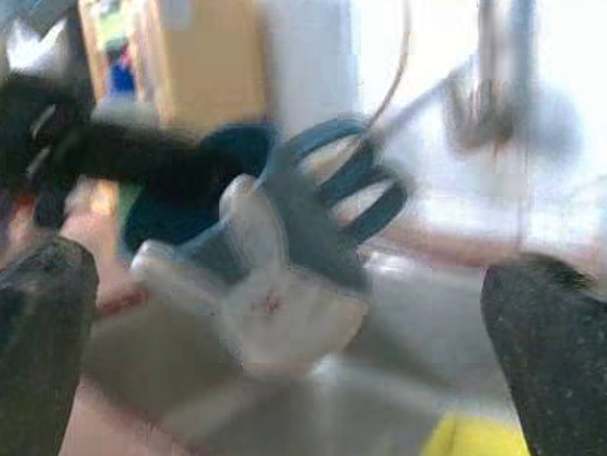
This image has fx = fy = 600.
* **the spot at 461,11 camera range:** 56.3 cm
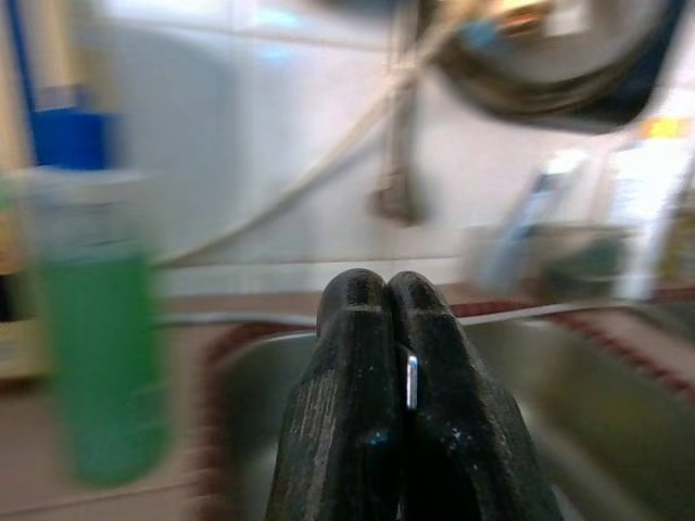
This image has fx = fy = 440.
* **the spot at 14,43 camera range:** 23.3 cm
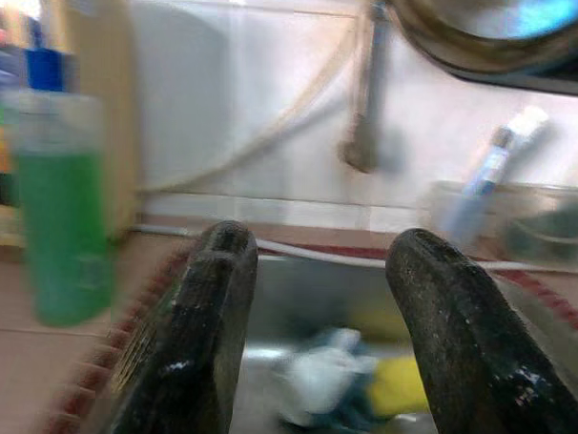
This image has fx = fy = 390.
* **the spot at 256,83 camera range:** 48.6 cm
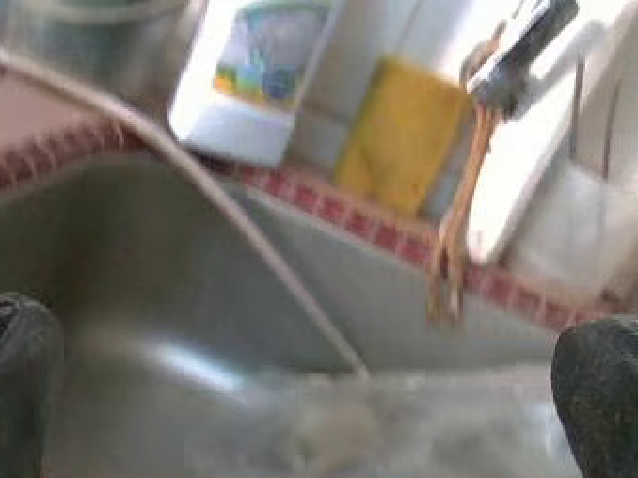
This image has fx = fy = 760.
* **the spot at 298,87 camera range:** 47.3 cm
